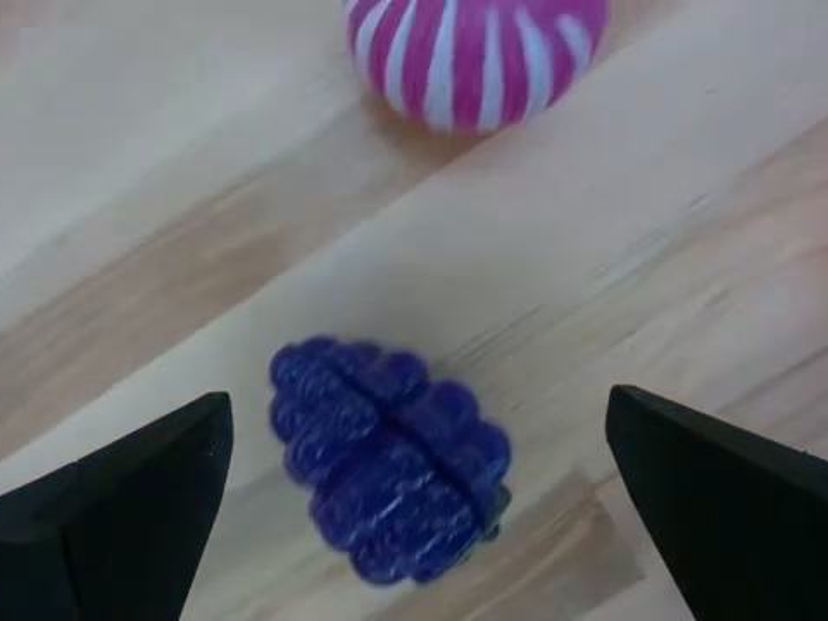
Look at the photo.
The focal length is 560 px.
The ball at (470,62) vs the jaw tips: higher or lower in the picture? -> higher
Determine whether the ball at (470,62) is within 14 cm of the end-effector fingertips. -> yes
